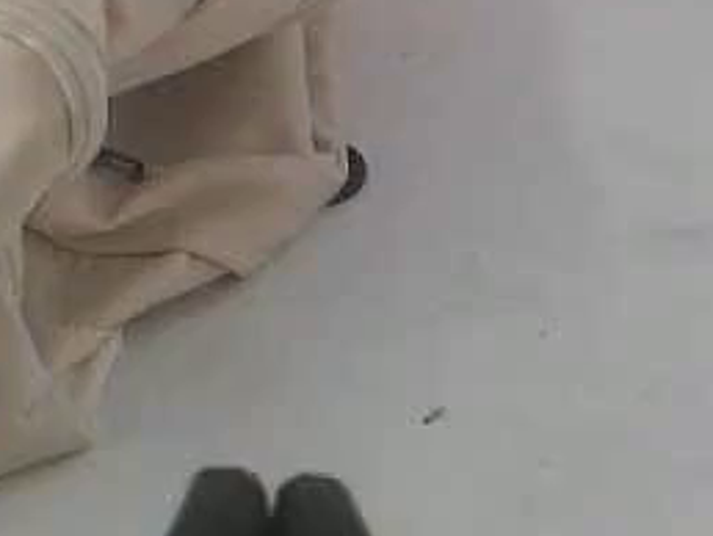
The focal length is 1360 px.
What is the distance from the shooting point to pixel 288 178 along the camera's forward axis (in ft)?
1.28

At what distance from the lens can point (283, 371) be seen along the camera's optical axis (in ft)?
1.18

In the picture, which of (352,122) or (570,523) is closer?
(570,523)

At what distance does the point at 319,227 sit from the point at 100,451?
0.10 m

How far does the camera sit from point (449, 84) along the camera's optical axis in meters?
0.47

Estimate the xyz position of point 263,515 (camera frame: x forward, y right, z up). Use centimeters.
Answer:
(10.7, -0.7, -1.9)

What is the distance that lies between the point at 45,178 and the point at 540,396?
14.1 cm

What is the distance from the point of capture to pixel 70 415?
0.33 m

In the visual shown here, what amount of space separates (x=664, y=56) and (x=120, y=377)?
9.34 inches

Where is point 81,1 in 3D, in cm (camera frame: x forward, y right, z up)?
(27.8, -5.7, 5.5)

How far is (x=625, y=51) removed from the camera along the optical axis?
0.49 m

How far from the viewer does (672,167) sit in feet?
1.42

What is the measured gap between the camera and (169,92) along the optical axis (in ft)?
1.23

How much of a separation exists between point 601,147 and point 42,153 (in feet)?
0.72

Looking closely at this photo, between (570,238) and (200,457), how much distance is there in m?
0.13

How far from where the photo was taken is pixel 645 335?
36.9 cm

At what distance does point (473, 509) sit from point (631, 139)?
16.7 cm

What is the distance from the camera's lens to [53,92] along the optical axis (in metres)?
0.27

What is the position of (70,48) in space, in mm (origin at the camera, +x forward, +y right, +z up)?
(274, -59, 45)
